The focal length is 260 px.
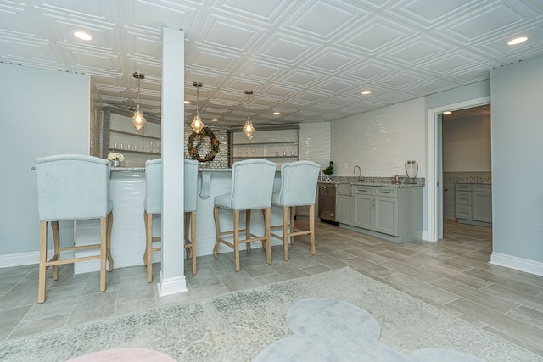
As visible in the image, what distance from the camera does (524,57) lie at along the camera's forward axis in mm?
2820

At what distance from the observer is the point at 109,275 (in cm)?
261

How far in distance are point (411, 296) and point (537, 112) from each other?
2471mm

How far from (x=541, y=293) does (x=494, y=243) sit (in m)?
0.94

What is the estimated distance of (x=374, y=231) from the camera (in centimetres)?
444

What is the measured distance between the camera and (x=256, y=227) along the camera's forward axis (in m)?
3.67

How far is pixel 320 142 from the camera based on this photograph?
21.1 ft

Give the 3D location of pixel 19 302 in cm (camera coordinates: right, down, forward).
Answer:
(-201, 97, 207)

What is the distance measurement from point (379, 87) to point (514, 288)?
2894mm

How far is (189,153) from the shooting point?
6.66 meters

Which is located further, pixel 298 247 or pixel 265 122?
pixel 265 122

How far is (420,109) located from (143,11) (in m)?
4.17

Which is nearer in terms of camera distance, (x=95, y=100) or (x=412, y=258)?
(x=412, y=258)

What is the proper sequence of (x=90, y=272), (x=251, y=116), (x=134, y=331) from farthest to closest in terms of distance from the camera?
(x=251, y=116) > (x=90, y=272) > (x=134, y=331)

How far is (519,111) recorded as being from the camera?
2.91 m

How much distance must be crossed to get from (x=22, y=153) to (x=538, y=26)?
5.51 metres

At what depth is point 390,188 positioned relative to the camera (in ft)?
13.5

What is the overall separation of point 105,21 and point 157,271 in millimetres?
2392

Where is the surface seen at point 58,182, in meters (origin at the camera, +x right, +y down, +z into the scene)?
(-1.70, 0.01, 2.07)

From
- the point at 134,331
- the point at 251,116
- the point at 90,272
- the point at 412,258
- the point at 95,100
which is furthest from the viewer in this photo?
the point at 251,116

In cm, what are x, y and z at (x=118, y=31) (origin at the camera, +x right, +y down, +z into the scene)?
(-140, -137, 237)

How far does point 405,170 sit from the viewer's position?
4.55 m
